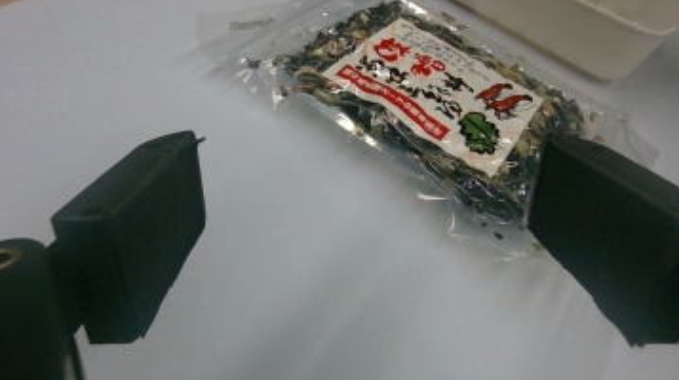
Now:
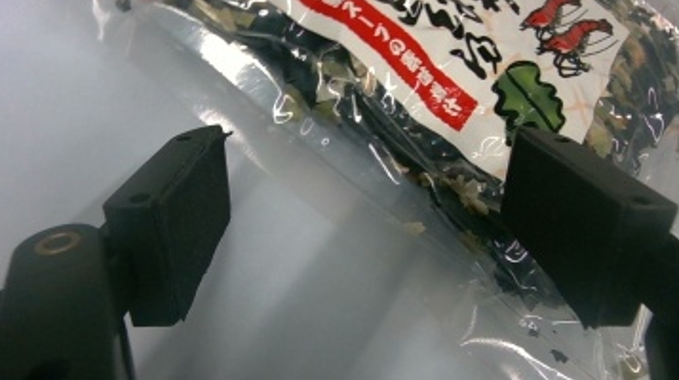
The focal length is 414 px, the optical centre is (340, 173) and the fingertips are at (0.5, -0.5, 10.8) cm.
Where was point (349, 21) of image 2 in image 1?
[383, 96]
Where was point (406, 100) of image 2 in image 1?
[413, 127]
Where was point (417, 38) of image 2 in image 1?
[417, 102]
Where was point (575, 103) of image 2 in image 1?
[507, 131]
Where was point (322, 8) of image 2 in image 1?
[371, 91]
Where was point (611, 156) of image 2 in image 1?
[531, 156]
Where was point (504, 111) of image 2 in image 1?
[465, 133]
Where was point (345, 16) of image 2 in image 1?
[382, 94]
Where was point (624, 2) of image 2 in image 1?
[542, 87]
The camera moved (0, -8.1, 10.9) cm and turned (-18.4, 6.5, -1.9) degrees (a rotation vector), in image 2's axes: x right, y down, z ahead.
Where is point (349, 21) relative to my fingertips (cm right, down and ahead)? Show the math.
Same point in image 1: (383, 96)
Lens distortion: small
With the camera's turn undone = (383, 96) rotated by (18.4, -6.5, 1.9) degrees = (343, -54)
Parallax in y = -54 - 21 = -75 px
Pixels from centre = -54 - 173 = -227 px
Depth = (focal length * move down - pixels from centre * move ahead) / parallax = (414 * (-8.1) - (-227) * 10.9) / (-75) = (-3353.4 - (-2474.3)) / (-75) = -879.1 / (-75) = 11.7 cm
Right of the camera = (x - centre x) * depth / focal length = (349 - 340) * 11.7 / 414 = 0.3 cm
Down from the camera = (y - centre y) * depth / focal length = (21 - 173) * 11.7 / 414 = -4.3 cm
Offset = (right, down, depth) - fingertips = (0.3, -4.3, 11.7) - (0.5, -0.5, 10.8) = (-0.2, -3.8, 0.9) cm
Between the fingers? no
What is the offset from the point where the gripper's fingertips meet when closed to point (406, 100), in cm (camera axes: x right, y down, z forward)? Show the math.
Same point in image 1: (413, 127)
Lens distortion: small
With the camera's turn undone = (413, 127) rotated by (18.4, -6.5, 1.9) degrees = (373, -14)
Parallax in y = -14 - 100 = -114 px
Pixels from centre = -14 - 173 = -187 px
Depth = (focal length * move down - pixels from centre * move ahead) / parallax = (414 * (-8.1) - (-187) * 10.9) / (-114) = (-3353.4 - (-2038.3)) / (-114) = -1315.1 / (-114) = 11.5 cm
Right of the camera = (x - centre x) * depth / focal length = (406 - 340) * 11.5 / 414 = 1.8 cm
Down from the camera = (y - centre y) * depth / focal length = (100 - 173) * 11.5 / 414 = -2.0 cm
Offset = (right, down, depth) - fingertips = (1.8, -2.0, 11.5) - (0.5, -0.5, 10.8) = (1.3, -1.5, 0.7) cm
Between the fingers? maybe
